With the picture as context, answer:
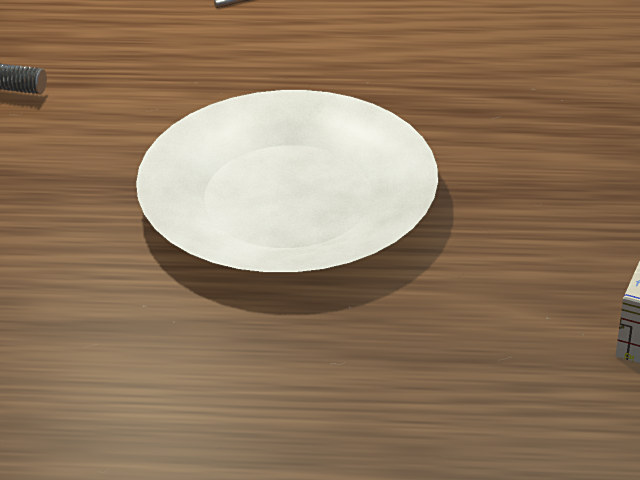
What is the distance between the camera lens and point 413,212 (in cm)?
81.7

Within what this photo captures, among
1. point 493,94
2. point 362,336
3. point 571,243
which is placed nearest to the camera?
point 362,336

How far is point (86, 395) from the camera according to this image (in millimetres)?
742

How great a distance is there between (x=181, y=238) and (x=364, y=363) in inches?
4.77

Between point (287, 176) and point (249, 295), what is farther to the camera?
point (287, 176)

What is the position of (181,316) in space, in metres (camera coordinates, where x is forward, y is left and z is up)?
(0.783, 0.069, -0.038)

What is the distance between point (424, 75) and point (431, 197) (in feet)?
0.470

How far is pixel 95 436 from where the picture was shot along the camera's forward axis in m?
0.721

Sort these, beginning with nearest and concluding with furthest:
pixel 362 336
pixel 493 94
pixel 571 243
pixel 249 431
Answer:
pixel 249 431, pixel 362 336, pixel 571 243, pixel 493 94

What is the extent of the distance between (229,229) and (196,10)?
0.231 m

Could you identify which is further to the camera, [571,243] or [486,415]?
[571,243]

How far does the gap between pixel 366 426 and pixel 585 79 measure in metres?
0.314

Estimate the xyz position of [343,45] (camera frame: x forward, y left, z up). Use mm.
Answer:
(973, -15, 120)

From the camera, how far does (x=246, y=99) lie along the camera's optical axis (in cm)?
89.9

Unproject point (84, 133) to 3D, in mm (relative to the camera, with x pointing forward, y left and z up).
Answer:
(906, 136, 61)

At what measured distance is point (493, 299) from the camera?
2.584 feet

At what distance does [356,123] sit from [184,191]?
10.9 cm

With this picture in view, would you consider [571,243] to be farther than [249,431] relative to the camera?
Yes

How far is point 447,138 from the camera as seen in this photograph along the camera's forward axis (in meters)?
0.895

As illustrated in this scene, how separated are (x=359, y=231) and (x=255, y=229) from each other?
0.055 meters

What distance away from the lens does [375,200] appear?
843mm

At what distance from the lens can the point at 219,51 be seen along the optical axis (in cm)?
97.1

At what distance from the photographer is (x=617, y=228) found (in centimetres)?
82.9
